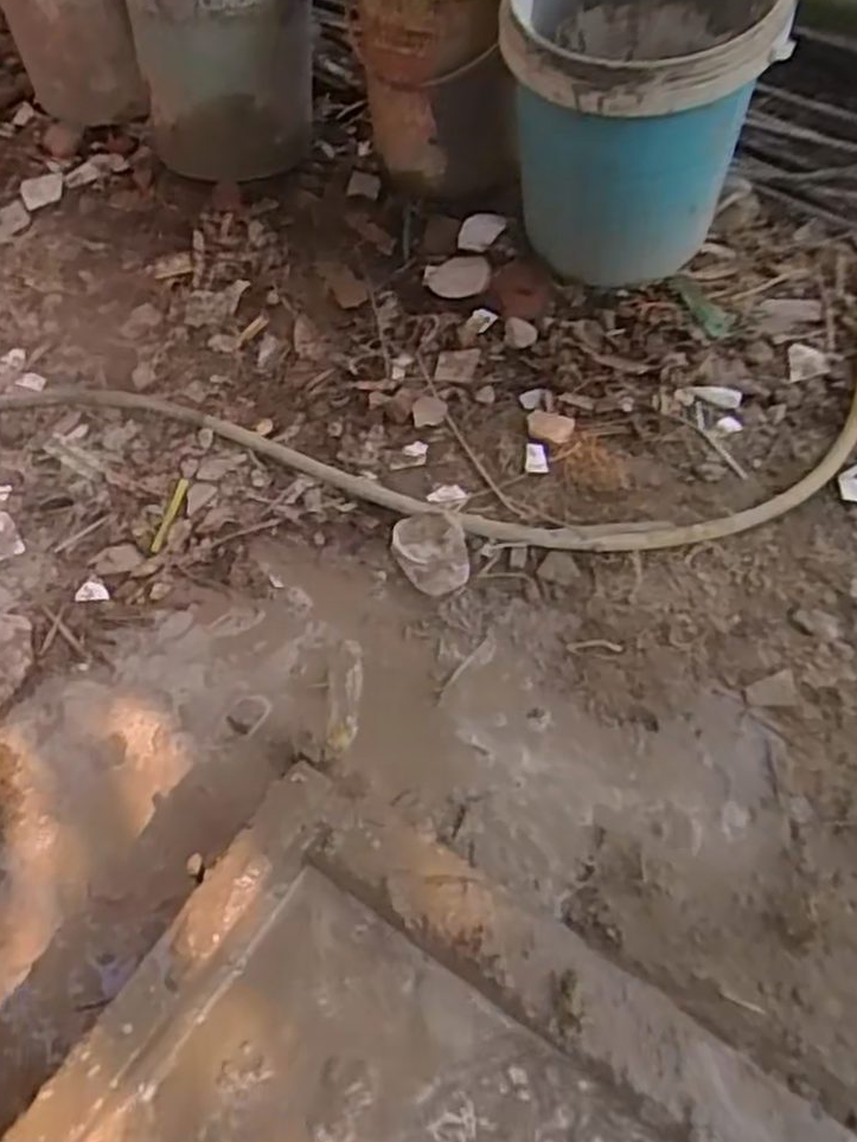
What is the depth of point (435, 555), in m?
0.989
